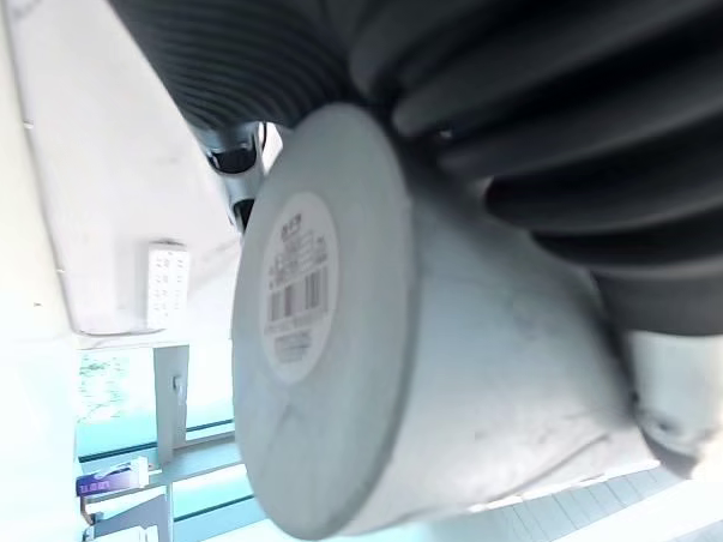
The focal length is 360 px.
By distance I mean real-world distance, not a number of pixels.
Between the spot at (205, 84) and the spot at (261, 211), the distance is 3.1 centimetres.
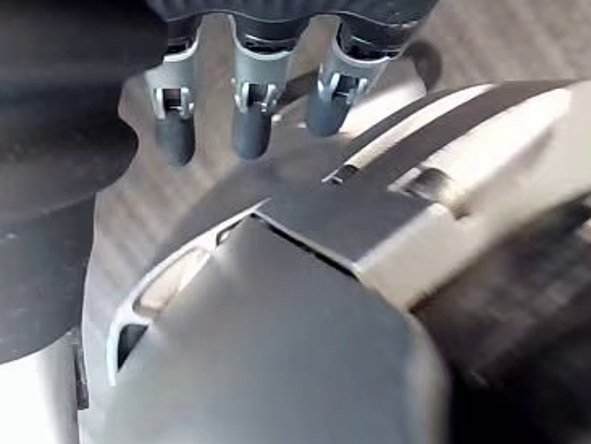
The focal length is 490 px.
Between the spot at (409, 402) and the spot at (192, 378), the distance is 3.5 centimetres.
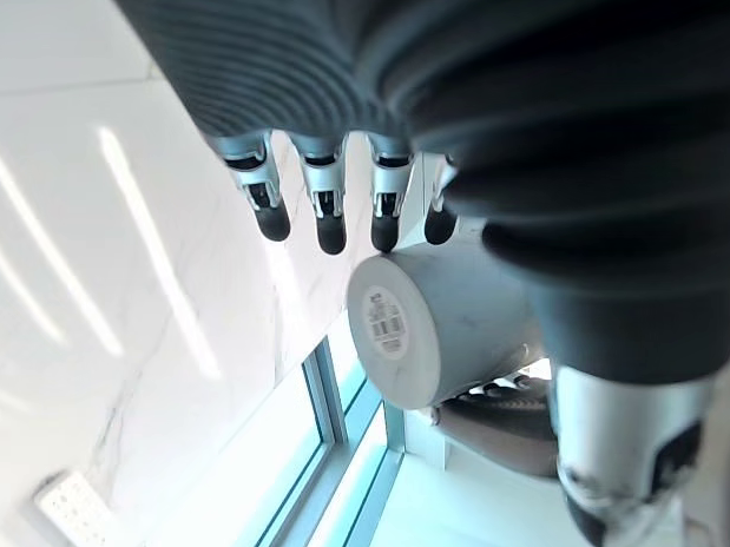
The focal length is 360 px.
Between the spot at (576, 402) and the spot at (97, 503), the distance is 79.7 centimetres.
